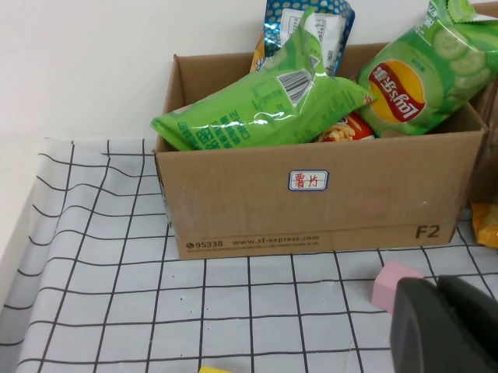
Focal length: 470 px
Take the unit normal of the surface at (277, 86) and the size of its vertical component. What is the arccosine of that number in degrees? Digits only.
22
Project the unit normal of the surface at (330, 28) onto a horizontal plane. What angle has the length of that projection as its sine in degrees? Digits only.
74
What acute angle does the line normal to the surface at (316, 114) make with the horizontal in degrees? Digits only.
4
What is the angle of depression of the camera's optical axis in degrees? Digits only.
40
